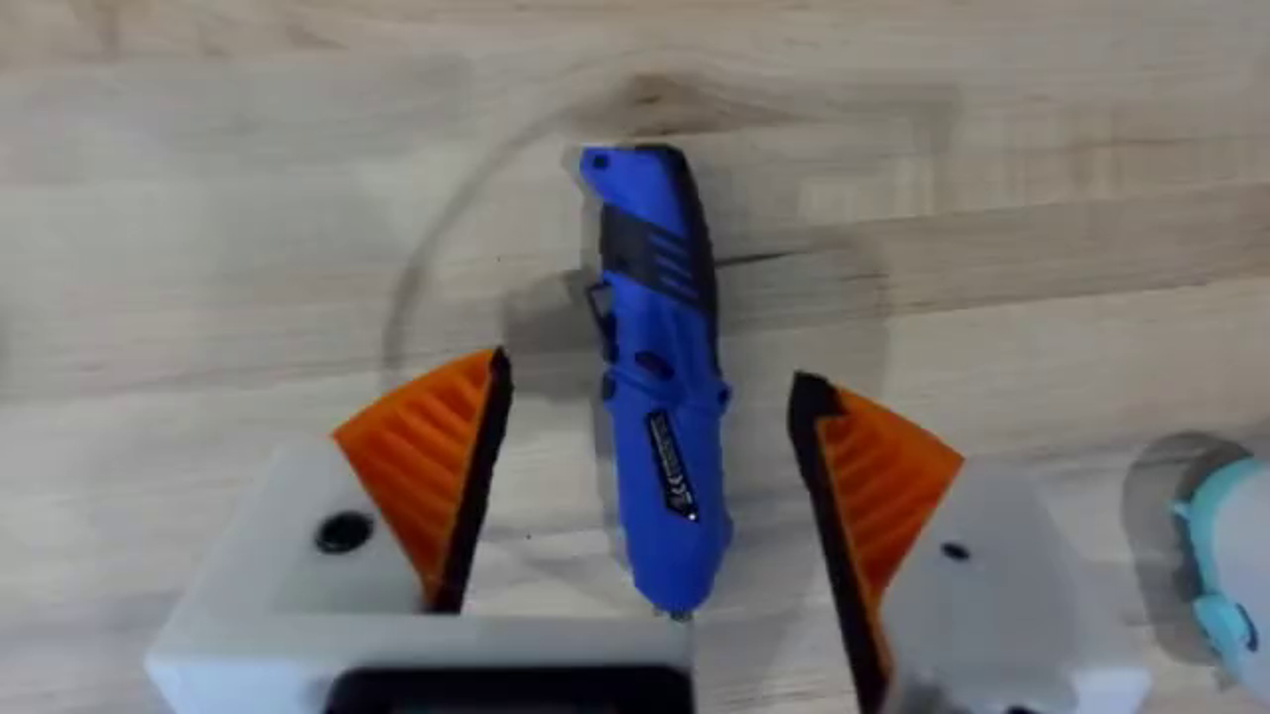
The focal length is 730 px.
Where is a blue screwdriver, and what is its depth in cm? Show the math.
Location: (655, 377)
Edges: (636, 144), (689, 615)
Apparent size = sqrt((689 - 636)^2 + (615 - 144)^2) = 474 px
Physical size: about 20.1 cm
Depth = focal length * physical size / apparent size = 730 * 20.1 / 474 = 31.0 cm
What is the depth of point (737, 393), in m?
0.339
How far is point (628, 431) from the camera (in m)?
0.300
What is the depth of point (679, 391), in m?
0.296
